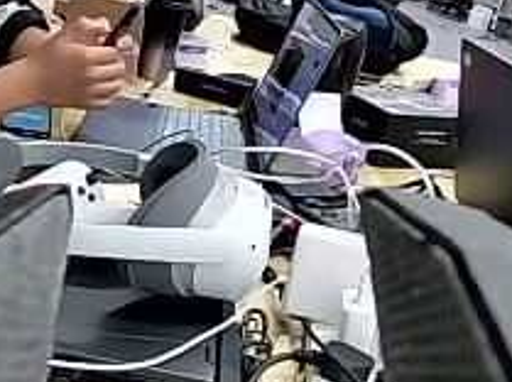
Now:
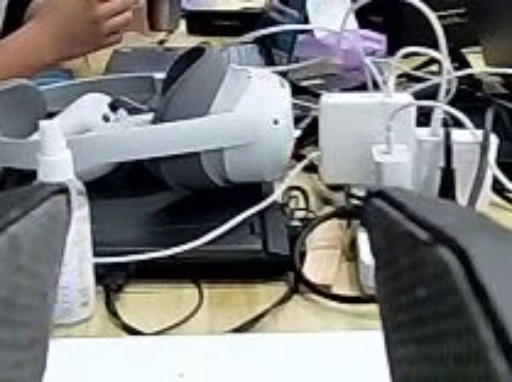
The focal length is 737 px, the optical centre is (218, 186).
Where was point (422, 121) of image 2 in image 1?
hidden
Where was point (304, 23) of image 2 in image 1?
[293, 117]
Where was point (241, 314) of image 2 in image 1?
out of view
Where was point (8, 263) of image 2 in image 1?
on the gripper
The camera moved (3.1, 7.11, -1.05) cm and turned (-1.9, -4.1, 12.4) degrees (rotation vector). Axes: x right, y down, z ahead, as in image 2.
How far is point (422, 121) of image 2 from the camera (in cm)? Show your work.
Same point in image 1: hidden, so can't triangulate
Depth ≈ 63.0 cm
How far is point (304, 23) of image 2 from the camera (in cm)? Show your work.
Same point in image 1: (293, 117)
Lens distortion: small
Corrected for the turn = (293, 117) rotated by (1.9, 4.1, -12.4) degrees = (327, 71)
Shift in y = 71 - 23 = 48 px
Pixels from centre = 71 - 186 = -115 px
Depth = (focal length · move down - pixels from centre · move ahead) / shift = (737 · 7.11 - (-115) · (-1.05)) / 48 = (5240.07 - 120.75) / 48 = 5119.32 / 48 = 106.7 cm
